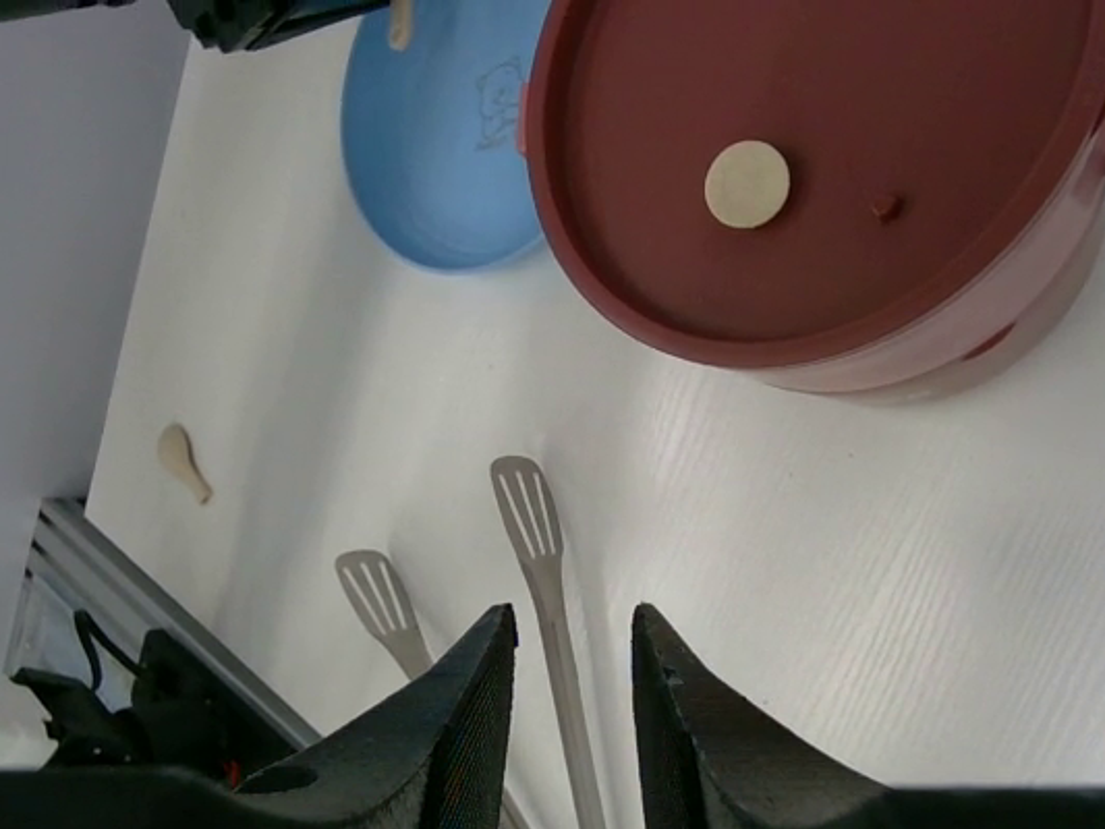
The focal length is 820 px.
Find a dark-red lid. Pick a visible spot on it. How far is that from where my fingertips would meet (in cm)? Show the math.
Where the fingertips would meet: at (568, 615), depth ≈ 14.9 cm
Dark-red lid: at (927, 123), depth ≈ 18.4 cm
Ahead = object depth - fingertip depth = 18.4 - 14.9 = 3.5 cm
Right of the fingertips ≈ 8.1 cm
Down from the fingertips ≈ -10.7 cm
Straight-line distance = sqrt(ahead^2 + right^2 + down^2) = sqrt(3.5^2 + 8.1^2 + (-10.7)^2) = 13.9 cm
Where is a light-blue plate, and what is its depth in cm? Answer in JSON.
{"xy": [430, 112], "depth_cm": 46.3}
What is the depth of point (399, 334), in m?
0.489
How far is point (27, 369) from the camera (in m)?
0.677
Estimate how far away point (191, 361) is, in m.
0.603
